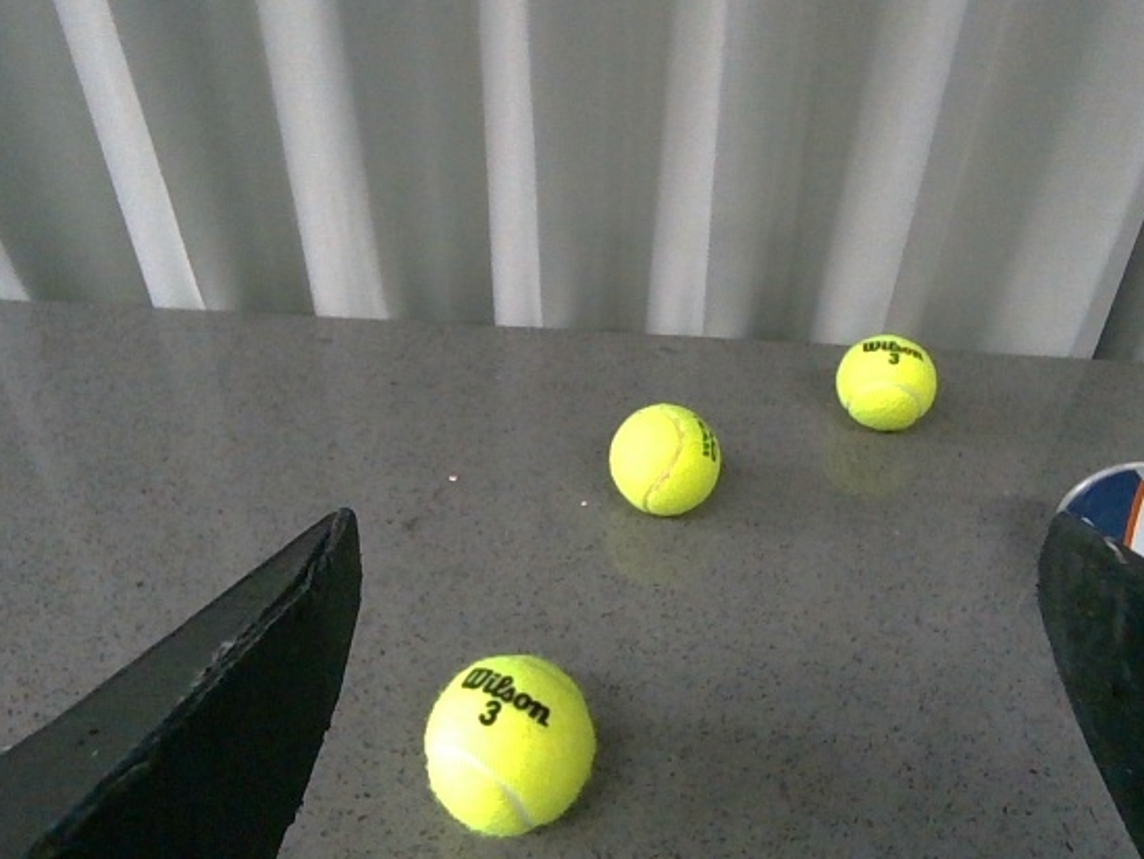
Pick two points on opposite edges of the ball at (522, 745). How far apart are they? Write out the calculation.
Real size ≈ 6.7 cm
Endpoints: (425, 745), (595, 745)
Size in pixels = 595 - 425 = 170 px
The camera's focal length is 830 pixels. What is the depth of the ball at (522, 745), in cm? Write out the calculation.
Depth = focal length · real size / size in pixels = 830 · 6.7 / 170 = 32.7 cm
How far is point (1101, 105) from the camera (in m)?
0.603
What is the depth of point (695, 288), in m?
0.686
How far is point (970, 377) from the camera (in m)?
0.681
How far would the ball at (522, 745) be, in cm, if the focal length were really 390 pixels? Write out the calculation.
Depth = focal length · real size / size in pixels = 390 · 6.7 / 170 = 15.4 cm
